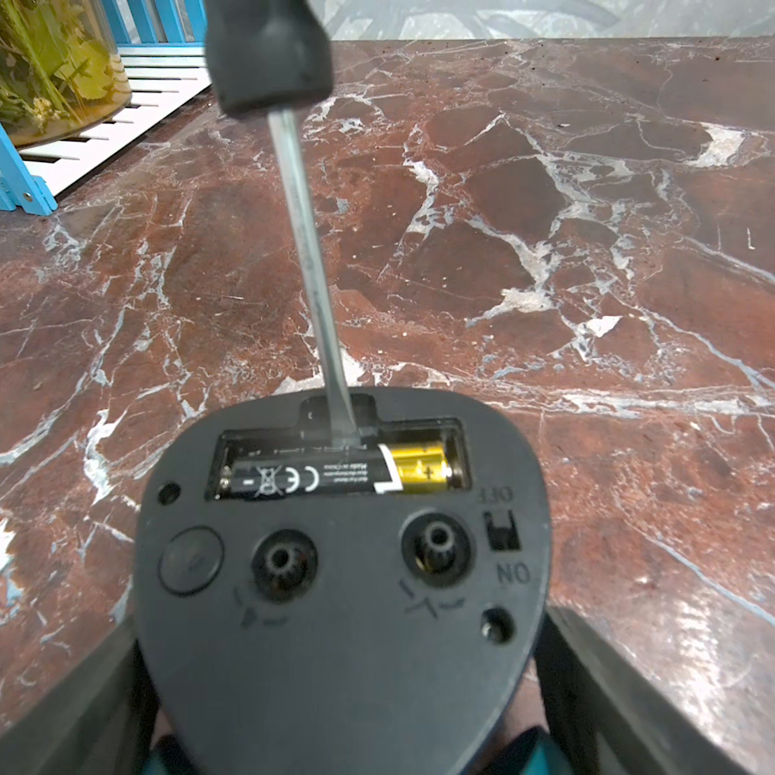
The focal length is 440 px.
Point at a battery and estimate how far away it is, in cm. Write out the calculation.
Location: (264, 475)
Edge pixels: (219, 476), (451, 466)
Span in pixels = √((451 - 219)² + (476 - 466)²) = 232 px
Actual span ≈ 4.9 cm
Depth = focal length × actual span / span in pixels = 440 × 4.9 / 232 = 9.3 cm
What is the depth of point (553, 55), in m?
0.402
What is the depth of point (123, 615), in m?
0.132
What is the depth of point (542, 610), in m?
0.073
